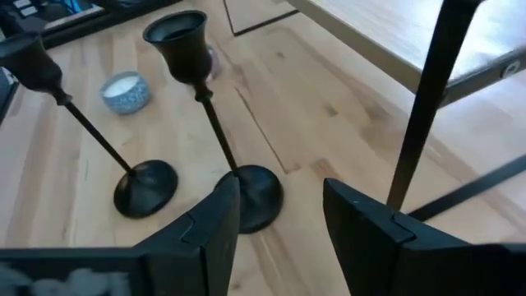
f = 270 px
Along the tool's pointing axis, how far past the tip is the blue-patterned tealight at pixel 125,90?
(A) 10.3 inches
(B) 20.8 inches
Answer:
(A)
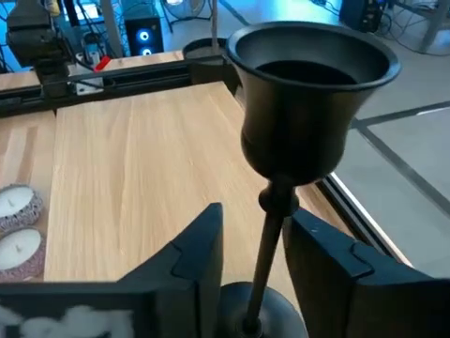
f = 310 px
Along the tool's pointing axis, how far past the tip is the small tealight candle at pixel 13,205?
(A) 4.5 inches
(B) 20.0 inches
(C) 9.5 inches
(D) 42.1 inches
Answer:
(C)
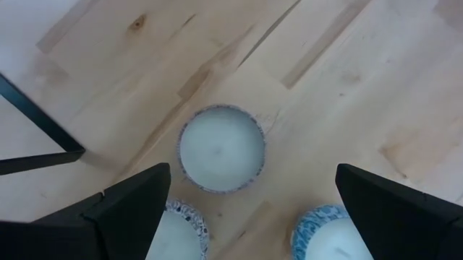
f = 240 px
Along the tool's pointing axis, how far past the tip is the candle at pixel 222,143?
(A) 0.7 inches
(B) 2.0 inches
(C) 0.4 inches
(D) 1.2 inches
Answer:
(B)
